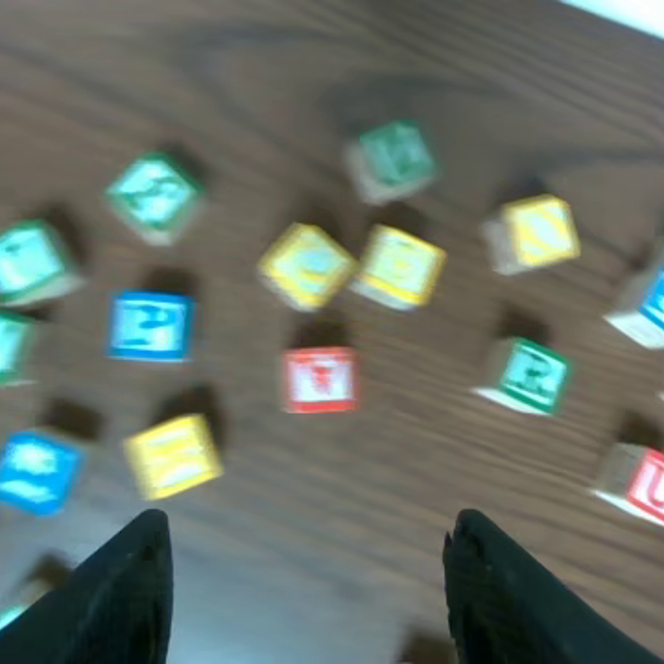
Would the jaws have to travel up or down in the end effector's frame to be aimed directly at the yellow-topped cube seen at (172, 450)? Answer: down
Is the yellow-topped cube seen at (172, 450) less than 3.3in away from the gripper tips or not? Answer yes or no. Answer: No
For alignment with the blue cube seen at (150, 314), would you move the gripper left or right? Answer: left
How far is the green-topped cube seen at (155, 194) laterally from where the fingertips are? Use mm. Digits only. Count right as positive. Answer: -69
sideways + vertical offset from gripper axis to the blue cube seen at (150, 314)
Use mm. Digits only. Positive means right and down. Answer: (-70, 41)
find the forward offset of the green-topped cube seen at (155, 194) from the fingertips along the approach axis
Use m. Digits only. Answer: 0.208
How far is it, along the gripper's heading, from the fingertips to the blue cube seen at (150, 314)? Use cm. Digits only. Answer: 17.9
